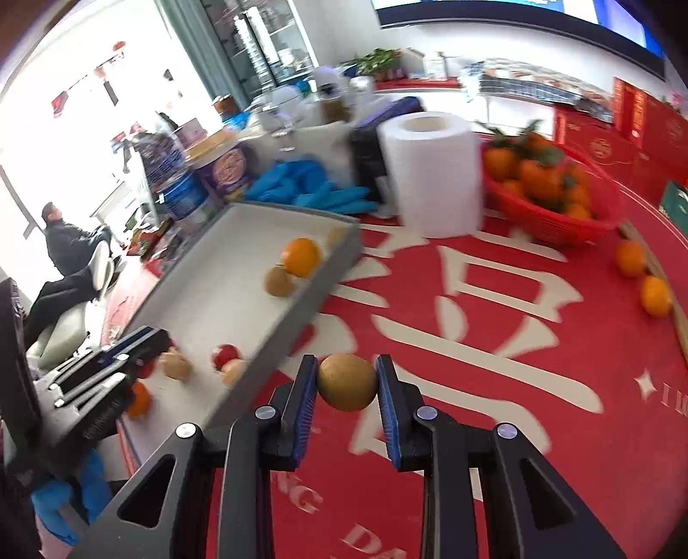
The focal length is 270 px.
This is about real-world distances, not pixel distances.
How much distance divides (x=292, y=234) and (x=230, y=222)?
0.366ft

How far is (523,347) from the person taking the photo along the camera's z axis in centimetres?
15.2

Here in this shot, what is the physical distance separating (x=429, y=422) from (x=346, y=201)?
0.241 metres

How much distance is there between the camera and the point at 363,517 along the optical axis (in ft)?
0.388

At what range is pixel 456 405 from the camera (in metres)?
0.146

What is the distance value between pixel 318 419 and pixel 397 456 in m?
0.113

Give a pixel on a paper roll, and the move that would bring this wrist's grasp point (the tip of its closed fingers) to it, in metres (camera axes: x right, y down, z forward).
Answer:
(432, 172), offset (0.065, -0.130, 0.051)

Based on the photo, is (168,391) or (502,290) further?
(168,391)

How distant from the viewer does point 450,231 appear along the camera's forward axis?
22.3cm

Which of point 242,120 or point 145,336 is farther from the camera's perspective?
point 242,120

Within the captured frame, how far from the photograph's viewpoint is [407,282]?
0.698ft

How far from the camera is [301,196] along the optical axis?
27.7 centimetres

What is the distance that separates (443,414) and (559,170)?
8.77 inches

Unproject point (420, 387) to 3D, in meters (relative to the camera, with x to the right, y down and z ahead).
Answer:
(0.048, 0.060, 0.161)

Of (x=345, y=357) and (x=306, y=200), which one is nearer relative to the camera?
(x=345, y=357)

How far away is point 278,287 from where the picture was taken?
0.226m

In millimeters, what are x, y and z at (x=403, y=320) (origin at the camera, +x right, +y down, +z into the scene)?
(42, 20, 193)

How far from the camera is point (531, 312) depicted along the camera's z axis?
0.537 ft

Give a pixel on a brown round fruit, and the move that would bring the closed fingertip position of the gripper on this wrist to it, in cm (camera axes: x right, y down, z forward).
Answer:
(347,388), offset (-0.1, 0.1, -2.7)
